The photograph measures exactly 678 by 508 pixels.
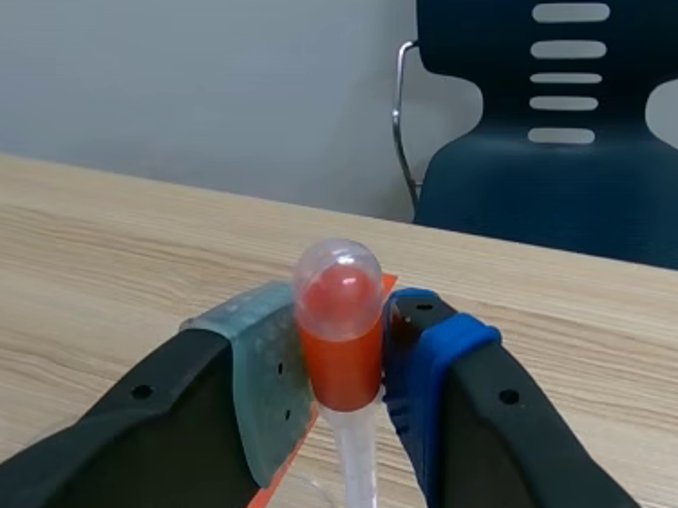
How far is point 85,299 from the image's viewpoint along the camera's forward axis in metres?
0.575

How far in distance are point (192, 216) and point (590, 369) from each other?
365mm

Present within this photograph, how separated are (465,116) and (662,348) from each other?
0.860 m

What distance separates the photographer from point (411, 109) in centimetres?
125.8

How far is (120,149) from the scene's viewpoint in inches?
47.73

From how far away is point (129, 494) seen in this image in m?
0.078

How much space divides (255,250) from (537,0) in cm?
64.4

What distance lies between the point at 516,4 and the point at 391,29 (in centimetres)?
22.4

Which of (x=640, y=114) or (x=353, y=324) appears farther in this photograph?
(x=640, y=114)

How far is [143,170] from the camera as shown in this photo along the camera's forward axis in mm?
1243

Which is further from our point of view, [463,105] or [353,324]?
[463,105]

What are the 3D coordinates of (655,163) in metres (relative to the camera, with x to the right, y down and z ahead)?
(0.492, -0.142, 1.066)

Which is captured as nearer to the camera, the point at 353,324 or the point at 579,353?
the point at 353,324

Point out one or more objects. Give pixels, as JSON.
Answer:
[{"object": "clear plastic dropper", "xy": [344, 340]}]

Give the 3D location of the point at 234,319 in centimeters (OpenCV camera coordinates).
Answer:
(-1.5, 1.0, 10.5)

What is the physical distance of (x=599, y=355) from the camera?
45.5 centimetres

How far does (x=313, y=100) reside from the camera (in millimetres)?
1209

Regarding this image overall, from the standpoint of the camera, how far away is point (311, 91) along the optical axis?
119.9cm
